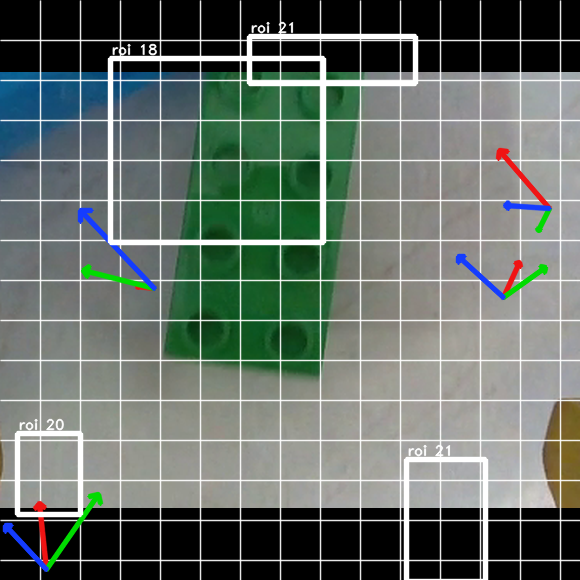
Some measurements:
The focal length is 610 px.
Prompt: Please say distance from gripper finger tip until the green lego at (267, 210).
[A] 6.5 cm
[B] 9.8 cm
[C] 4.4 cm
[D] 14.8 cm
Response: [C]

